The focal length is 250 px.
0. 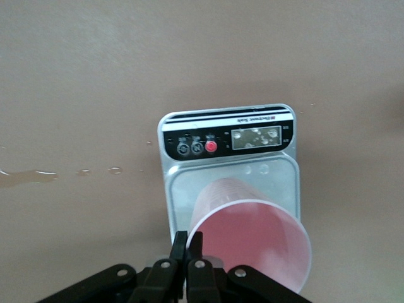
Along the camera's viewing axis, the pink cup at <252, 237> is 0.215 meters out.
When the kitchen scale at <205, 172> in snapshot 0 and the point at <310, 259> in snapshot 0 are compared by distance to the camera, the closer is the point at <310, 259> in snapshot 0.
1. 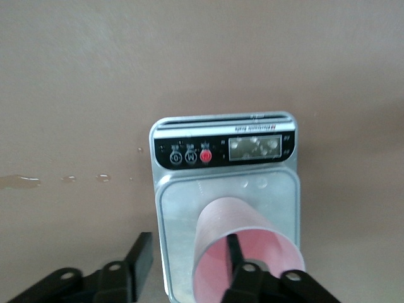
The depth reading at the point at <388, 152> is 0.288 meters.
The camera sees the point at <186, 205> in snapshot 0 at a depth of 0.257 meters.
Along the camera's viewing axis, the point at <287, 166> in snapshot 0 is 0.261 meters out.
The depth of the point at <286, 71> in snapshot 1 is 0.254 meters.
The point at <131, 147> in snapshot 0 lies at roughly 0.271 meters from the camera.
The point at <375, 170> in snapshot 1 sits 0.291 meters from the camera.
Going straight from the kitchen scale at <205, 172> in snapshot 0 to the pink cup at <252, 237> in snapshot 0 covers 0.078 meters.
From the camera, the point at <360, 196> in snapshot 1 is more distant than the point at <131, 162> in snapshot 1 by 0.040 meters.
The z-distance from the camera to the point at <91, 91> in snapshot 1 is 0.237 meters.
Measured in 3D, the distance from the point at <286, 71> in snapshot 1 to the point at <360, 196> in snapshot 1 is 0.180 meters.
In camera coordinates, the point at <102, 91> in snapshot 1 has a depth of 0.239 meters.
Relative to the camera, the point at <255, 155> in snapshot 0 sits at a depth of 0.266 meters.
